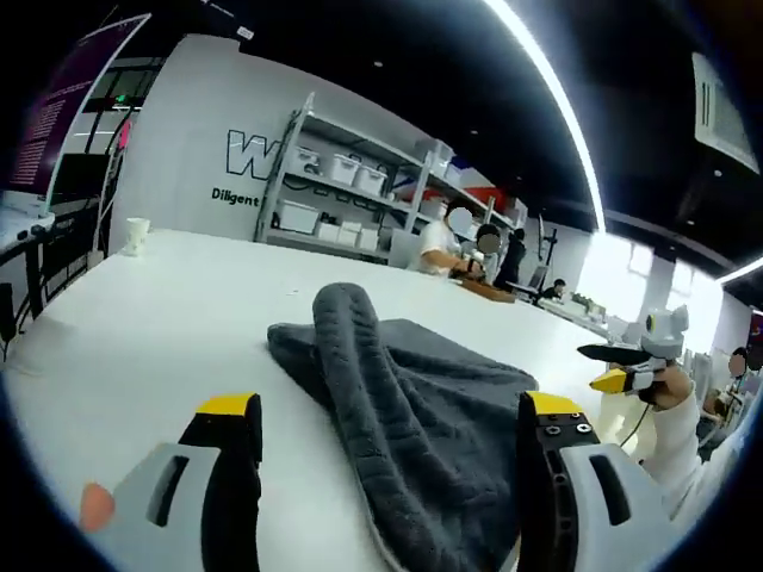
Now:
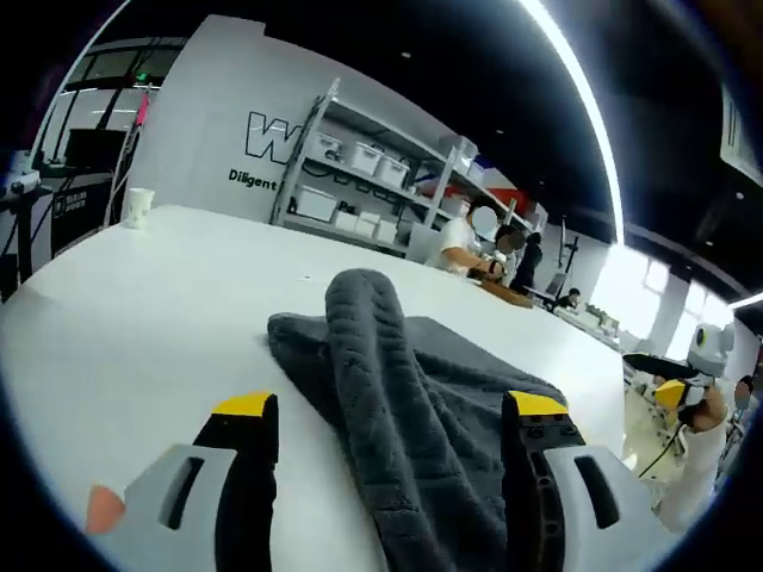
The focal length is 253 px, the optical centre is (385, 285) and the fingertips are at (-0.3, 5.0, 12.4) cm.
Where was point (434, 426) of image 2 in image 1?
[401, 402]
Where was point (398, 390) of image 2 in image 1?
[371, 375]
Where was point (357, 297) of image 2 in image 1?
[336, 305]
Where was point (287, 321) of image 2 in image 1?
[283, 329]
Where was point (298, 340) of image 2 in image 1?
[293, 344]
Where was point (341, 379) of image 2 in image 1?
[327, 369]
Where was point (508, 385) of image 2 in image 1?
[478, 372]
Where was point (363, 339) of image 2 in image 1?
[342, 338]
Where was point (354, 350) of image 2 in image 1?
[336, 346]
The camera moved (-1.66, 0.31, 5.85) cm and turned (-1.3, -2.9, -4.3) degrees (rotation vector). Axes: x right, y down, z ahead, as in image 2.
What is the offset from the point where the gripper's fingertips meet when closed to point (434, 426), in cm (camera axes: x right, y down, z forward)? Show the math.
Match in image 1: (401, 402)
Lens distortion: too large to triangulate
Estimated depth ≈ 15.3 cm
Right of the camera ≈ 3.4 cm
Down from the camera ≈ 9.8 cm
From the fingertips = (right, down, depth) − fingertips = (3.4, 9.8, 15.3) − (-0.3, 5.0, 12.4) = (3.7, 4.8, 2.9) cm
Between the fingers? no
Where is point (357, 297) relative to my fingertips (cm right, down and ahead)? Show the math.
Match in image 1: (336, 305)
Lens distortion: small
With the camera's turn undone = (336, 305) rotated by (1.3, 2.9, 4.3) degrees = (348, 296)
Shift in x = 348 − 357 = -9 px, too small to triangulate
Estimated depth ≈ 22.0 cm
Right of the camera = (x − centre x) × depth ÷ focal length = (357 − 385) × 22.0 ÷ 253 = -2.4 cm
Down from the camera = (y − centre y) × depth ÷ focal length = (297 − 285) × 22.0 ÷ 253 = 1.0 cm
From the fingertips = (right, down, depth) − fingertips = (-2.4, 1.0, 22.0) − (-0.3, 5.0, 12.4) = (-2.1, -4.0, 9.6) cm
Between the fingers? no
